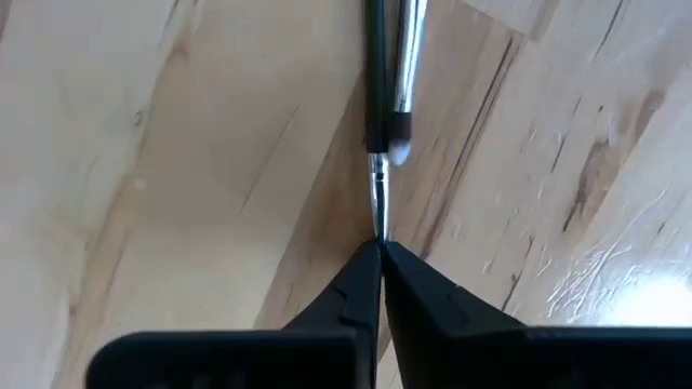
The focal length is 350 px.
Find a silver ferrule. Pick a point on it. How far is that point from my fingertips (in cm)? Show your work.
Where the fingertips would meet: at (386, 253), depth ≈ 10.9 cm
Silver ferrule: at (378, 158), depth ≈ 10.0 cm
Forward = object depth - fingertip depth = 10.0 - 10.9 = -0.9 cm
Right of the fingertips ≈ -0.3 cm
Down from the fingertips ≈ -2.9 cm
Straight-line distance = sqrt(forward^2 + right^2 + down^2) = sqrt((-0.9)^2 + (-0.3)^2 + (-2.9)^2) = 3.1 cm
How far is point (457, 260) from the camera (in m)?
0.111
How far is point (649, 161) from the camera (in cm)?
10.9
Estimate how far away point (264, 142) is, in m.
0.097
